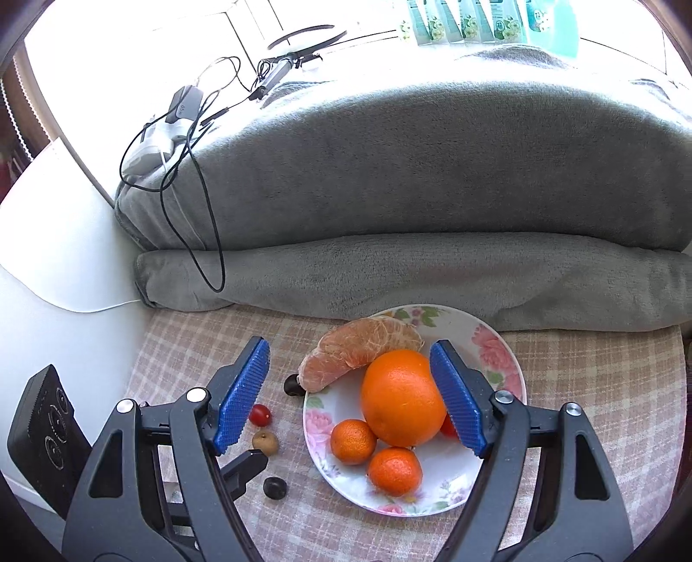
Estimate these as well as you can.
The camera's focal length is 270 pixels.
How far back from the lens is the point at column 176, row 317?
0.391 metres

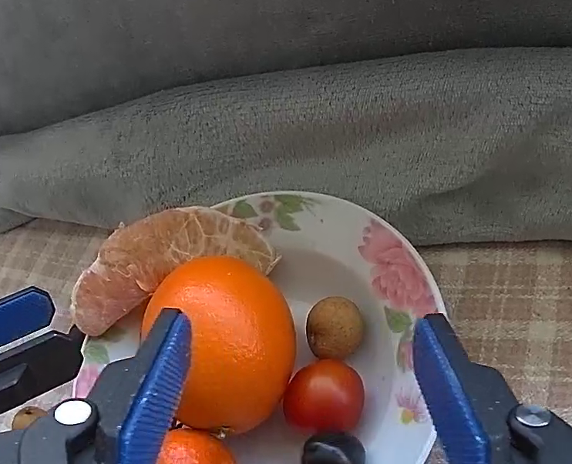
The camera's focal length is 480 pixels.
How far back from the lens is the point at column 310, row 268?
0.229 metres

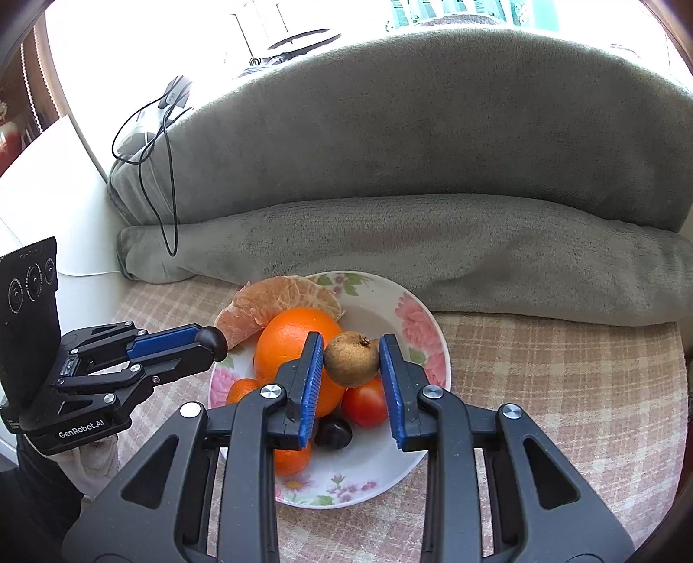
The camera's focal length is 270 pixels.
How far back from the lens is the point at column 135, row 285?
0.417 metres

